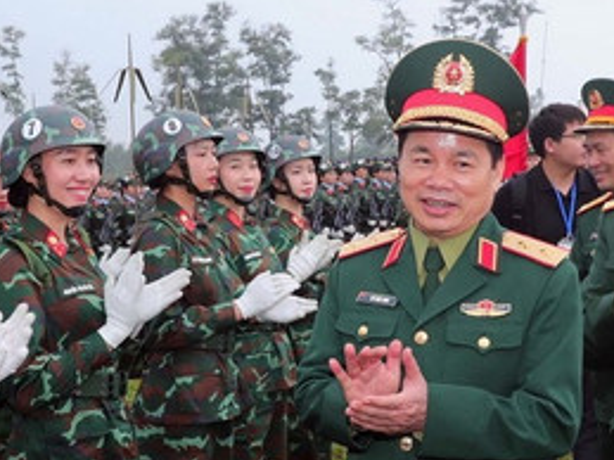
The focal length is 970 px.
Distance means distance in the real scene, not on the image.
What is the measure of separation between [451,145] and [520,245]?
38 cm

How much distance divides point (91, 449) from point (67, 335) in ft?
1.77

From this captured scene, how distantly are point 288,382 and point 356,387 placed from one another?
3146 mm

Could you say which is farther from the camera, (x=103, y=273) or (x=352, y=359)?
(x=103, y=273)

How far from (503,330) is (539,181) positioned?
4.68 m

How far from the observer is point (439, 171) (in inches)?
121

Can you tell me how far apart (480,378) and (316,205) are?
21202 millimetres

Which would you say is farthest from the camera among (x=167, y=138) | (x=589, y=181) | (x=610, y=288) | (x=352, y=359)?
(x=589, y=181)

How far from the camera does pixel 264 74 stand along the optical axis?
6854cm

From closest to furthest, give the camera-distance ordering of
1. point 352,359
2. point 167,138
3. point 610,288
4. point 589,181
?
point 352,359
point 610,288
point 167,138
point 589,181

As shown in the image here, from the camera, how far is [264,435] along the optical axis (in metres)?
5.84

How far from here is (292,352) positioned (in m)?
6.86

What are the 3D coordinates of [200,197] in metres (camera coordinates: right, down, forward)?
(-0.68, -0.20, 6.13)

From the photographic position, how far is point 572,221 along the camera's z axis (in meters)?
7.47

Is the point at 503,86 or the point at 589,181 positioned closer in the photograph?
the point at 503,86

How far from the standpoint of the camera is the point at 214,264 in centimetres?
554

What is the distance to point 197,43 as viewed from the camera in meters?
68.8

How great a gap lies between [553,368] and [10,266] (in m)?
2.35

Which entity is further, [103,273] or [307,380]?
[103,273]

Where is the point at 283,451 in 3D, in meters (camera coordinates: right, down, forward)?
(-0.17, 1.40, 6.28)

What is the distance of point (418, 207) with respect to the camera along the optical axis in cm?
310

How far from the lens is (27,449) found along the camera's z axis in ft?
13.4

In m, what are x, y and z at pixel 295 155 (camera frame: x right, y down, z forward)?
(-0.12, -0.64, 8.38)
